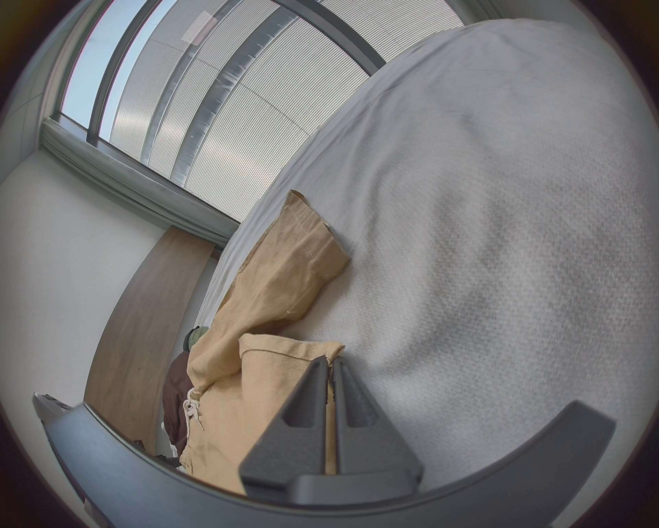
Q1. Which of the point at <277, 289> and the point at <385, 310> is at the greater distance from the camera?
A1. The point at <277, 289>.

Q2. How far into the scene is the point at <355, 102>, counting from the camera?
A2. Approx. 43.5 centimetres.

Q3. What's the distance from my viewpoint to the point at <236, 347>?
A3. Approx. 14.3 centimetres.

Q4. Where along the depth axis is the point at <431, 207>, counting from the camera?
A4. Approx. 8.9 centimetres.

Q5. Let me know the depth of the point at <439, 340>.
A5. Approx. 6.2 centimetres.

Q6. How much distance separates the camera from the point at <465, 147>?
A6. Approx. 8.4 centimetres.

